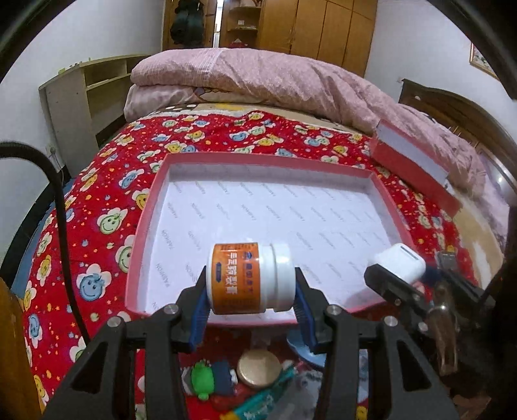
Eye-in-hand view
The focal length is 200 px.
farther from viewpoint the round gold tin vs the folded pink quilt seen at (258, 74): The folded pink quilt
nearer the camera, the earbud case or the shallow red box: The earbud case
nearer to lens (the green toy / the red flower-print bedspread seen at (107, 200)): The green toy
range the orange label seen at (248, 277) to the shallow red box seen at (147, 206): 12.2 centimetres
